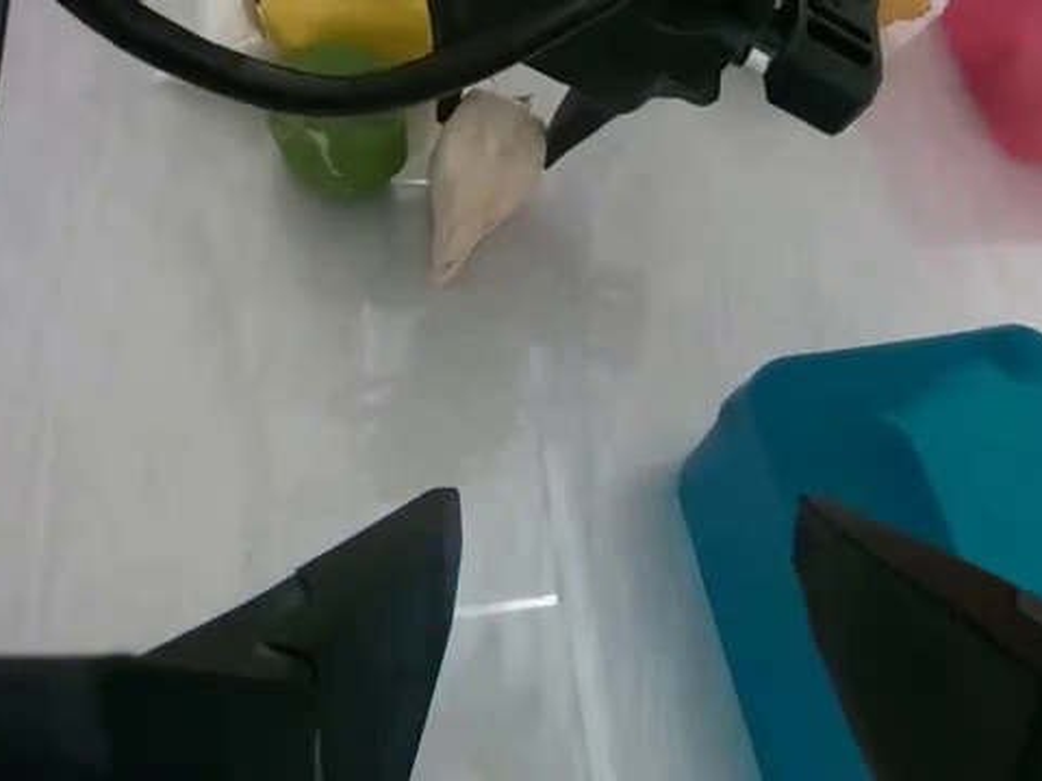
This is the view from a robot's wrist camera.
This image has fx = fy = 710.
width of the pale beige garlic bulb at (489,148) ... 1.3 inches
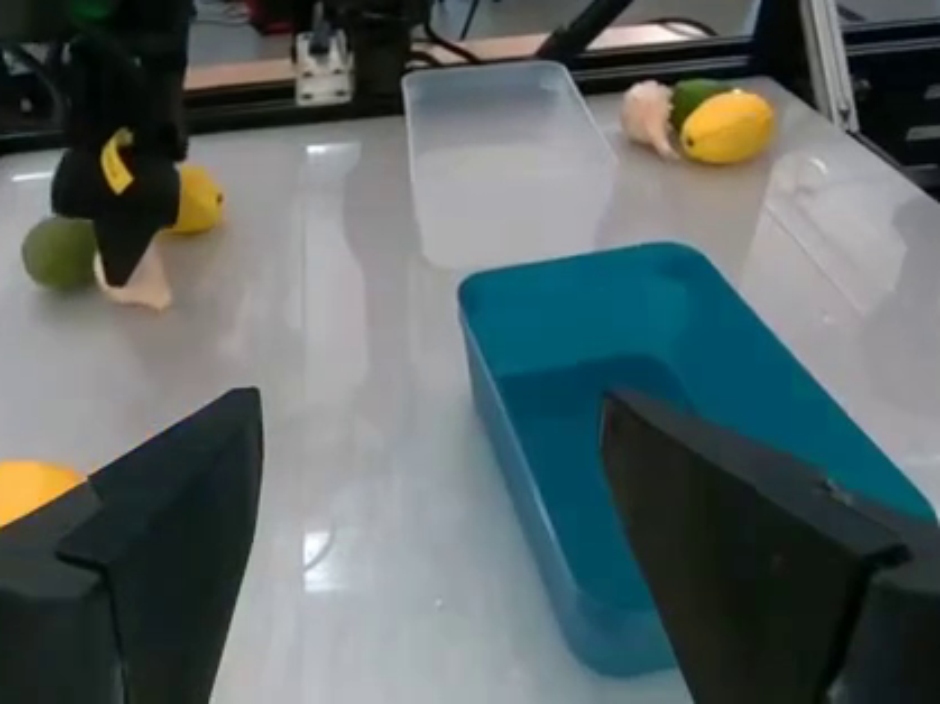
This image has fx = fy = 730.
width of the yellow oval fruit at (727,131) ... 2.6 inches
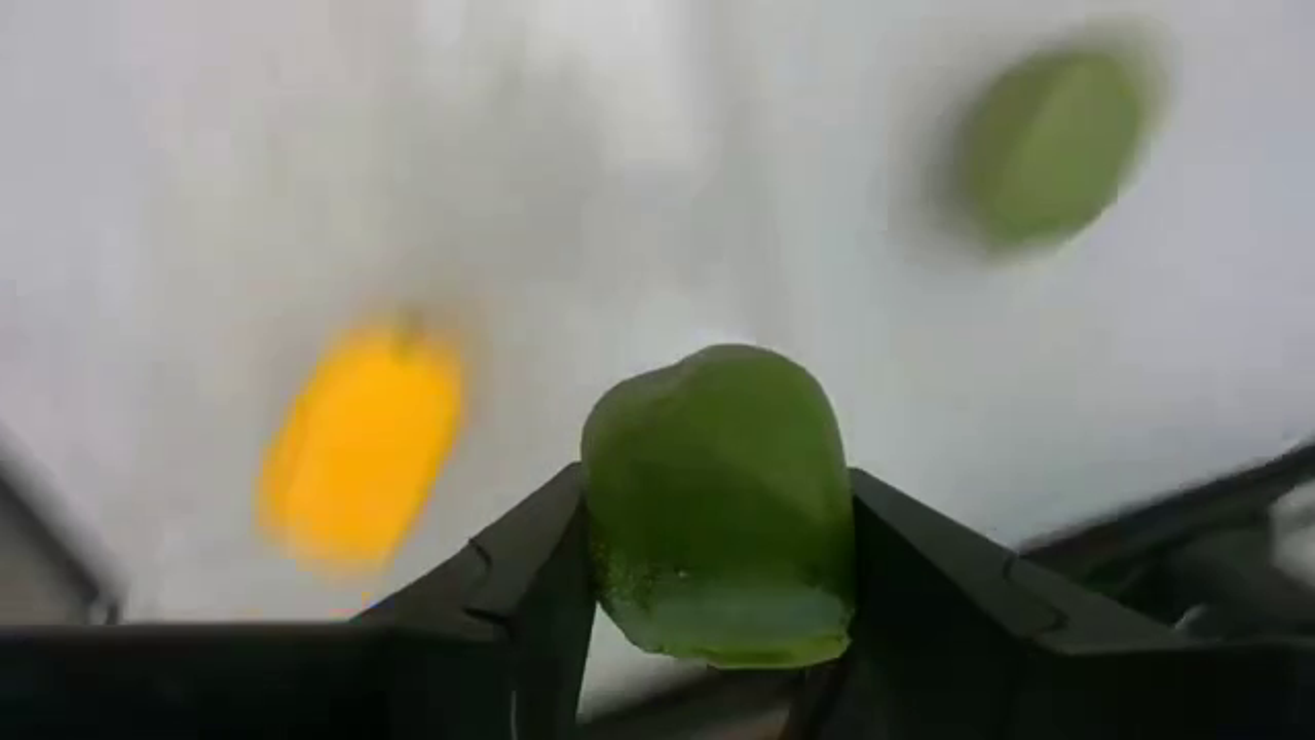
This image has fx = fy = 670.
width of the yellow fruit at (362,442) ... 1.5 inches
